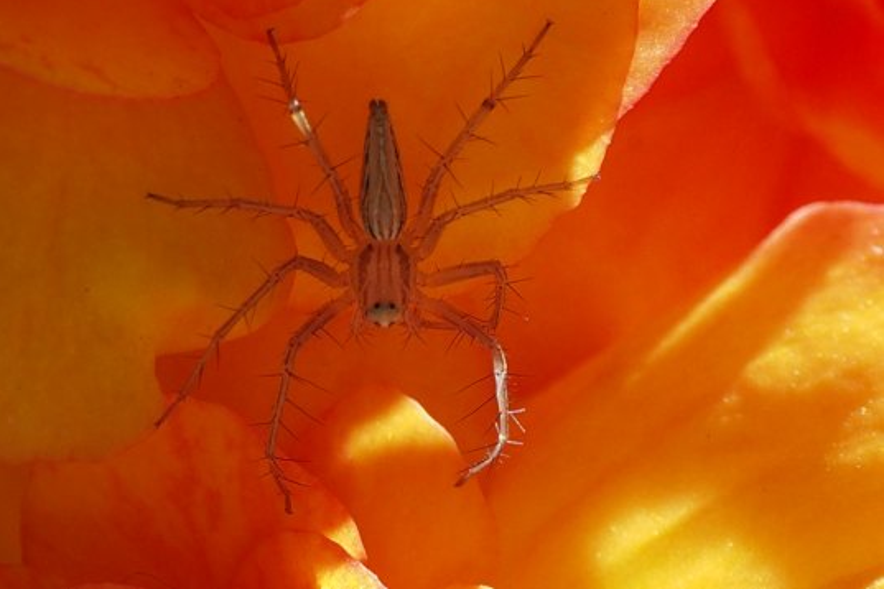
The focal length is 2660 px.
**The lynx spider at 379,252 — depth? Answer in centimetres. Format: JSON**
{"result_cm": 11.7}

**What is the real-world size of the lynx spider at 379,252 at its longest? Answer in centimetres. Format: JSON**
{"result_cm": 2.2}

